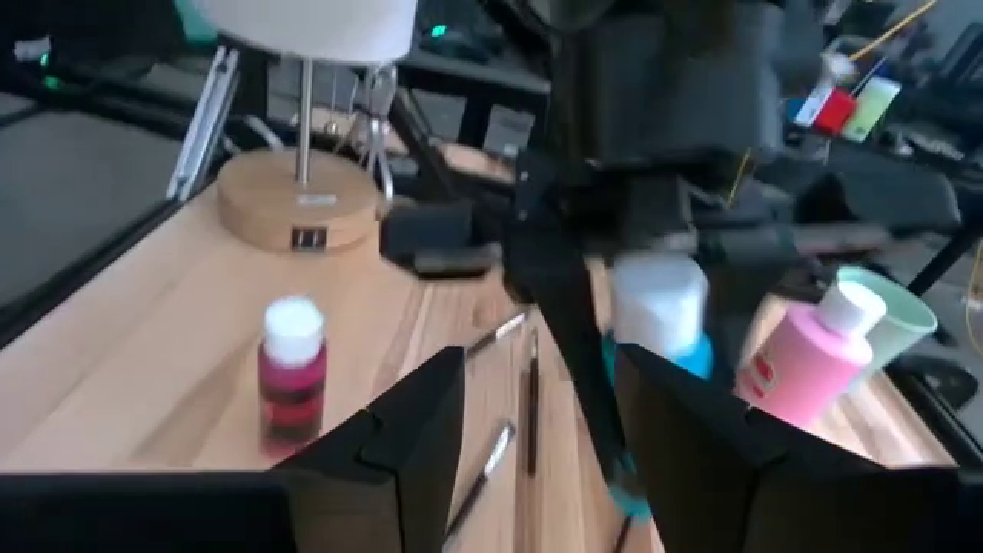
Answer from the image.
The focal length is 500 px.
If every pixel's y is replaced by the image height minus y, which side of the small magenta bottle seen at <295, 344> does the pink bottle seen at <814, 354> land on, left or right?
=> Right
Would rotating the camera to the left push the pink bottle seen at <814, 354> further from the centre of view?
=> Yes
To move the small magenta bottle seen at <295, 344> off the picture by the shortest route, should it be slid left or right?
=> Left
